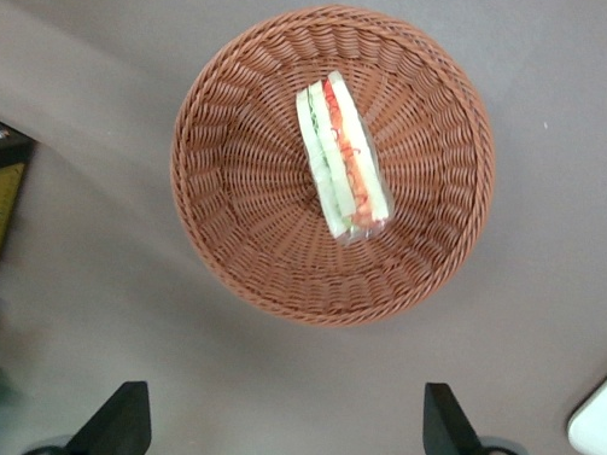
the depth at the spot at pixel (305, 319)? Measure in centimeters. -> 46.9 centimeters
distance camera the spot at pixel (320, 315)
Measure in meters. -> 0.466 meters
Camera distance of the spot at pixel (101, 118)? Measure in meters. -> 0.483 meters
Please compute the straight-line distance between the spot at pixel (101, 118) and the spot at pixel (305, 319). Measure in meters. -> 0.288 meters
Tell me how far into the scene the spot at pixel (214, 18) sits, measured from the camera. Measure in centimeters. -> 44.2 centimeters
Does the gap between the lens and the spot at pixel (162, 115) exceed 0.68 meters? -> no
